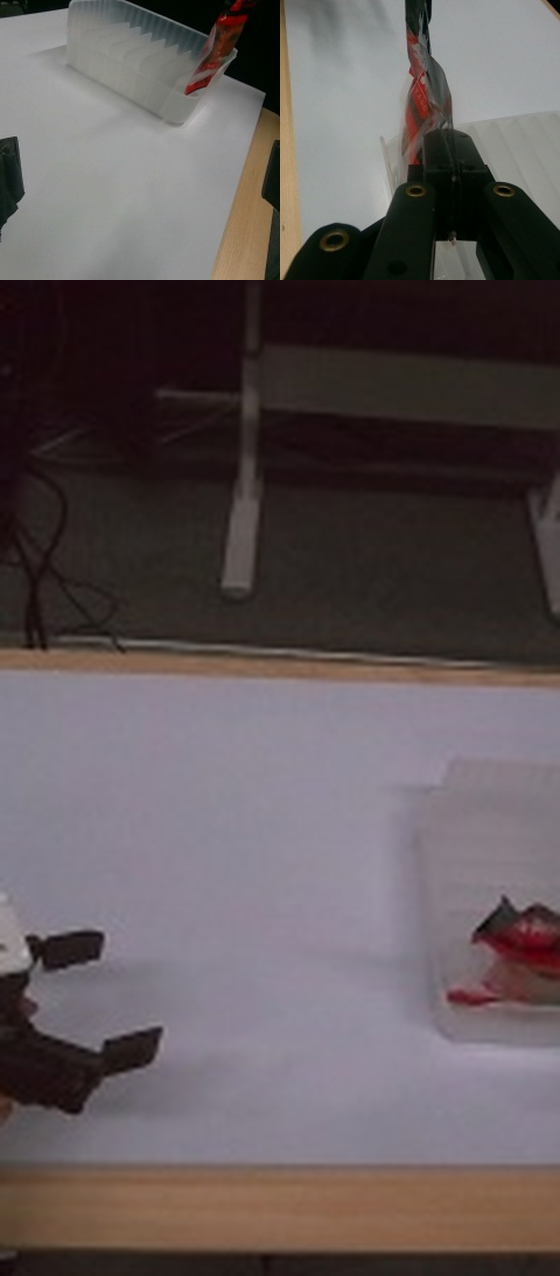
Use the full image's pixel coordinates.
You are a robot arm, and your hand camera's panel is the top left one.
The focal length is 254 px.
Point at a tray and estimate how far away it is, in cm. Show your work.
Pixel: (134, 57)
Opposite edges: (68, 21), (209, 89)
Apparent size = sqrt((209 - 68)^2 + (89 - 21)^2) = 157 px
Real size: about 22.7 cm
Distance = focal length * real size / apparent size = 254 * 22.7 / 157 = 36.7 cm
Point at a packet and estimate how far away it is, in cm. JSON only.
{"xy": [216, 47], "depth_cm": 30.3}
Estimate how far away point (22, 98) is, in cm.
31.7
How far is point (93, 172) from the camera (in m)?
0.26
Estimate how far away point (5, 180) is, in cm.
7.9
